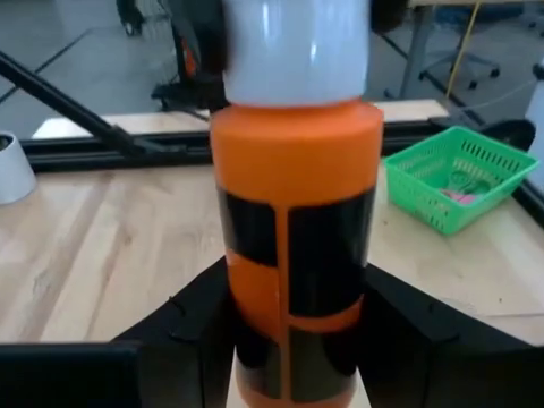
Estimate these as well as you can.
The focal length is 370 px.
depth of point (258, 297) ... 7 centimeters
point (217, 279)–point (108, 160) distance ... 32 centimeters
sensor-to-point (409, 209) distance ... 32 centimeters
point (217, 279) camera distance ... 9 centimeters
